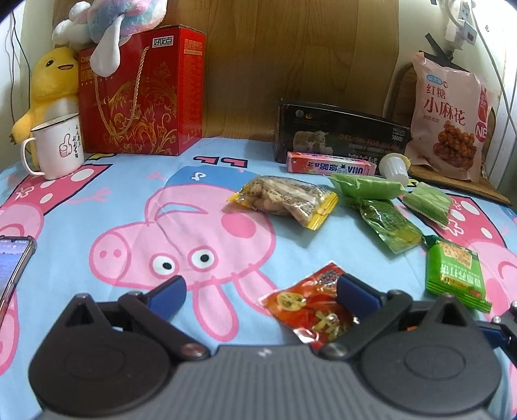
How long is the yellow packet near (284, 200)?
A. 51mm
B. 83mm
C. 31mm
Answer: B
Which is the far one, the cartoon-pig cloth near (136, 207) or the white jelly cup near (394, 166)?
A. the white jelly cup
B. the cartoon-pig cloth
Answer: A
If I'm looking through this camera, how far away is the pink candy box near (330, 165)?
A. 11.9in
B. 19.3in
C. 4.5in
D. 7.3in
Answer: A
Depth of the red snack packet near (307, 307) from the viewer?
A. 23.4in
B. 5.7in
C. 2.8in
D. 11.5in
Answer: B
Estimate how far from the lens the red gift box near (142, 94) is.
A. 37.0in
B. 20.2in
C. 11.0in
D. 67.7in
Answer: C
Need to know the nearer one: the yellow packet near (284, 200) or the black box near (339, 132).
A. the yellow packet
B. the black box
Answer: A
